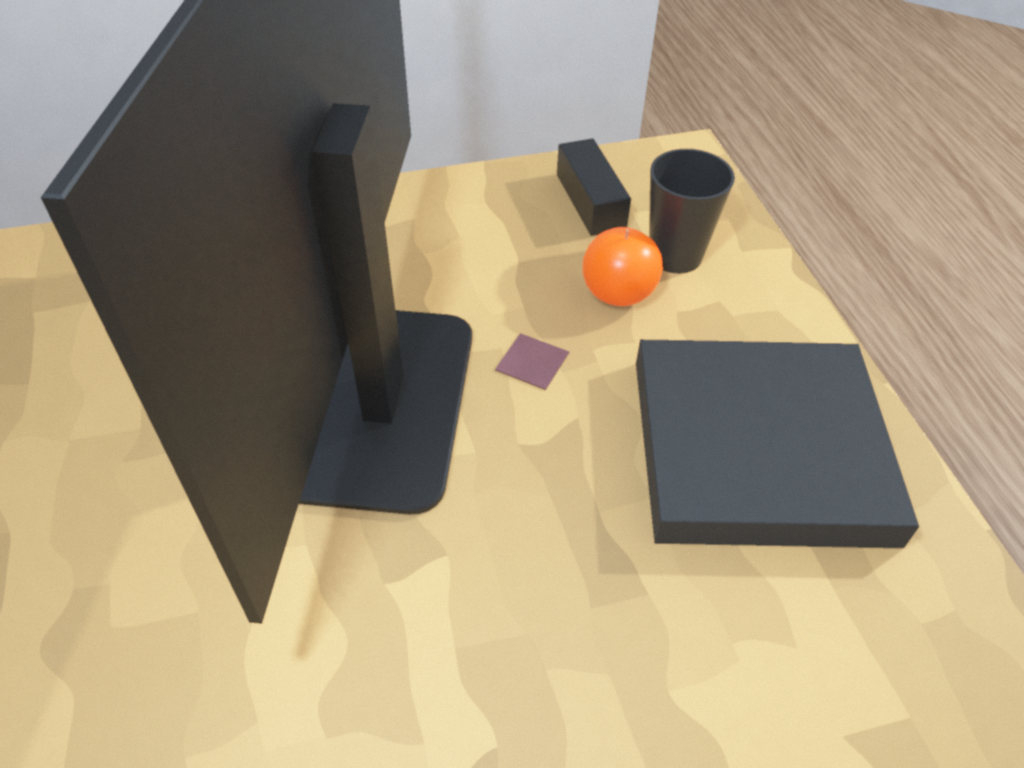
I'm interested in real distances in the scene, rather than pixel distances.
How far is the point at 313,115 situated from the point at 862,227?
1636 millimetres

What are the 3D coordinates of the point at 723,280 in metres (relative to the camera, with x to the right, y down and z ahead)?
(0.213, -0.104, 0.878)

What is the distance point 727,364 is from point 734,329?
0.286ft

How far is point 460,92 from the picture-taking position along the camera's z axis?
1.180 metres

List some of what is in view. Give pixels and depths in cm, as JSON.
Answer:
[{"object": "monitor", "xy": [266, 270], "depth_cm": 47.8}, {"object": "block", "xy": [592, 186], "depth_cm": 90.5}]

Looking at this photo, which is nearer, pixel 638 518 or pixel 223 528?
pixel 223 528

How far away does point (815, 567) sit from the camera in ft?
2.196

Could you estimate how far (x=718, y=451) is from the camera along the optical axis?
0.697 m

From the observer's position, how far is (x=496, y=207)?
94.8 cm

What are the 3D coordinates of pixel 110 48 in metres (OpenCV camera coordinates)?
(-0.471, -0.394, 1.021)

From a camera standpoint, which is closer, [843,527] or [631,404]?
[843,527]

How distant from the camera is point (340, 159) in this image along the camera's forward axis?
0.539 metres

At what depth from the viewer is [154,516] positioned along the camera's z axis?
0.690 meters

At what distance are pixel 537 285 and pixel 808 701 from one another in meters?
0.452

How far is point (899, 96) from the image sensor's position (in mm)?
2245

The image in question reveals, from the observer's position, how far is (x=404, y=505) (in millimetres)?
688

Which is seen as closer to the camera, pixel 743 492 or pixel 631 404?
pixel 743 492

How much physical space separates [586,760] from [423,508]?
22.3 centimetres
